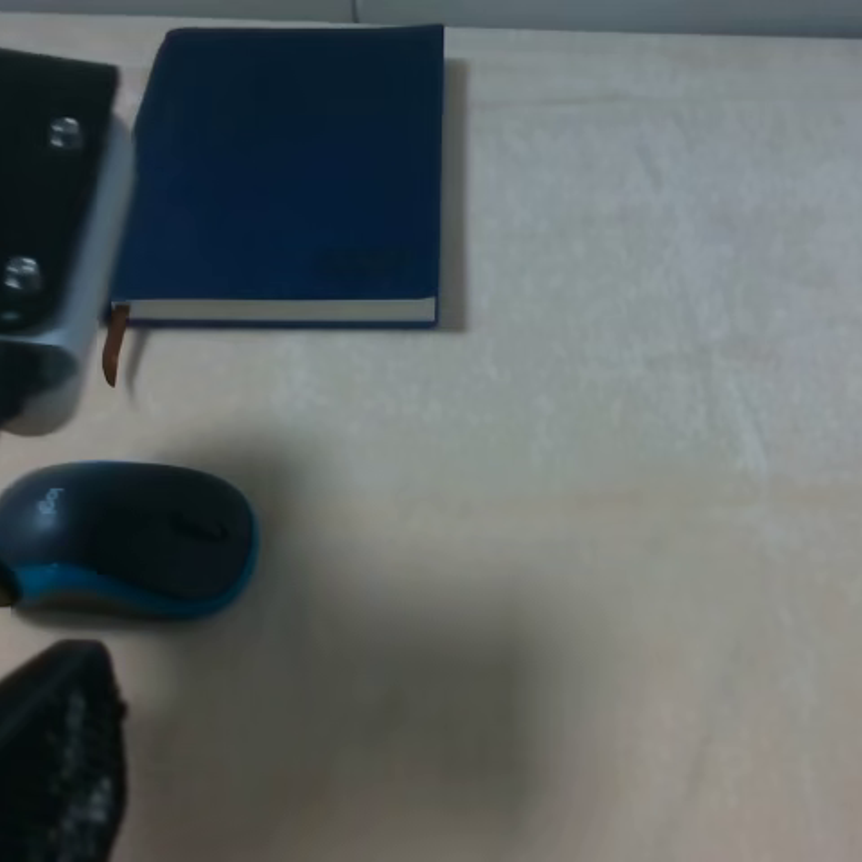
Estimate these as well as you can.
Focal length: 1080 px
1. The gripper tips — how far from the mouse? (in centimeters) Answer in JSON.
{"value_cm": 28.7}
